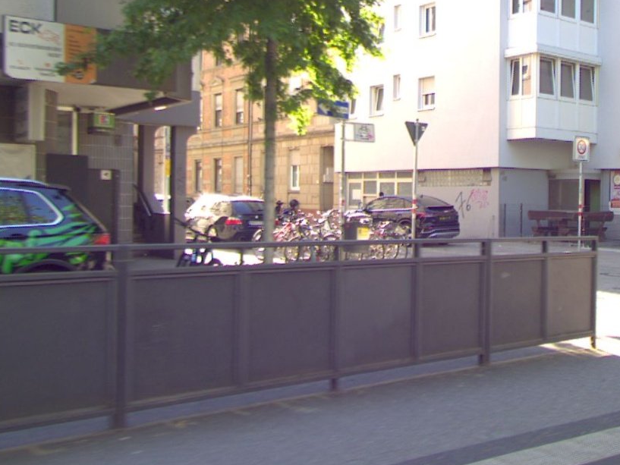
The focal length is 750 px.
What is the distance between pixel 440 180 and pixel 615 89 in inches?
274

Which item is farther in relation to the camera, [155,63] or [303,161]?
[303,161]

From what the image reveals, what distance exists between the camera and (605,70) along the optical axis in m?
25.6

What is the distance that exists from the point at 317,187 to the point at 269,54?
886 inches

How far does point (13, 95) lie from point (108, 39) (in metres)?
3.22

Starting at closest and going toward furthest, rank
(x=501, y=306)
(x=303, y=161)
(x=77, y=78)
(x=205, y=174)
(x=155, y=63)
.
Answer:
(x=501, y=306) → (x=155, y=63) → (x=77, y=78) → (x=303, y=161) → (x=205, y=174)

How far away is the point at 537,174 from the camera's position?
26.3 meters

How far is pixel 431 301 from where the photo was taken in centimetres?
537

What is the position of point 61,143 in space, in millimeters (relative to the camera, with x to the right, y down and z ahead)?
(-4738, -1658, 15019)

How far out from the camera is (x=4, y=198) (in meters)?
8.02

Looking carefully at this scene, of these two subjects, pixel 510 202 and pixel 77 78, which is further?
pixel 510 202

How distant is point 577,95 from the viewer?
25.3m

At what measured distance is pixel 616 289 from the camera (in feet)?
39.4

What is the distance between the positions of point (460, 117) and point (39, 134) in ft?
56.4

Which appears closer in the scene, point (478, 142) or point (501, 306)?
point (501, 306)

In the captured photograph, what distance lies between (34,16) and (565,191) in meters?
20.0

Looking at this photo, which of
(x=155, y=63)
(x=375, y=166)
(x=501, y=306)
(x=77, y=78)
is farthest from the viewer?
(x=375, y=166)

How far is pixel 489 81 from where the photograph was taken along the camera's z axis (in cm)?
2526

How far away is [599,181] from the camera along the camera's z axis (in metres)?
26.3

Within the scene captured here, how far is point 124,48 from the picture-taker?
10544 millimetres

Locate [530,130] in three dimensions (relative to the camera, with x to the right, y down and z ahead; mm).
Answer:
(7346, -3241, 24275)

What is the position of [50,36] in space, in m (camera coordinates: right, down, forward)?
(-3.58, -2.64, 10.84)

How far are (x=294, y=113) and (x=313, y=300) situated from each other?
310 inches
